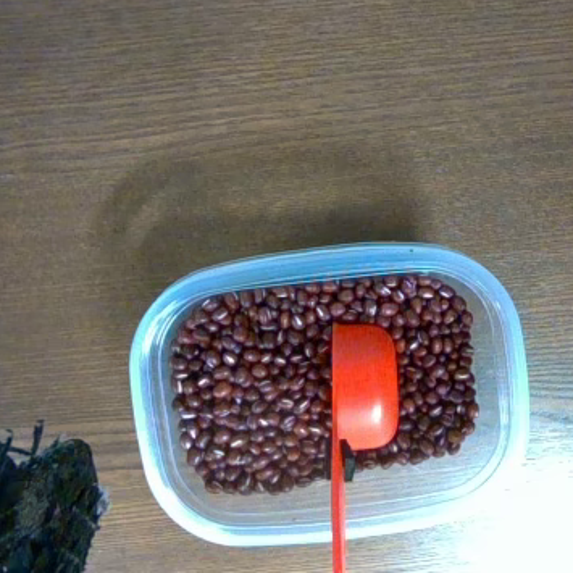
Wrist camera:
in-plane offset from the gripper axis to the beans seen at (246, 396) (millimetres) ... 47 to the left, 67 down
